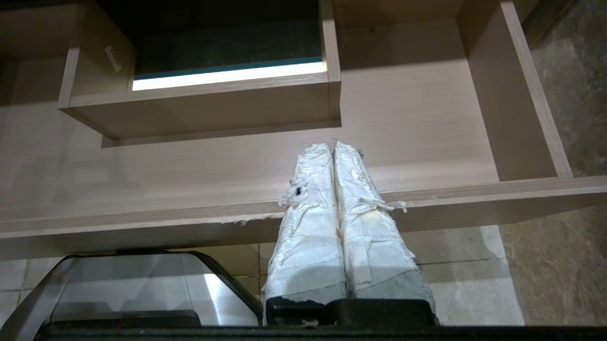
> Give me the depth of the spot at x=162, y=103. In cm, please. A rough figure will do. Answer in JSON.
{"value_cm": 45}
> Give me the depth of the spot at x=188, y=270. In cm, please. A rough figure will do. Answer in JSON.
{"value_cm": 49}
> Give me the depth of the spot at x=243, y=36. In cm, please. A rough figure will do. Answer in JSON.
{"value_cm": 66}
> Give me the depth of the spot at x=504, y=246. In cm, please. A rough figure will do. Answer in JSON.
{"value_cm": 69}
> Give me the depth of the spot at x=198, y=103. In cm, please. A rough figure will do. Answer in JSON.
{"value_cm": 45}
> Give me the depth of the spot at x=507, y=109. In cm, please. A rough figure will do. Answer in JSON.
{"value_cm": 45}
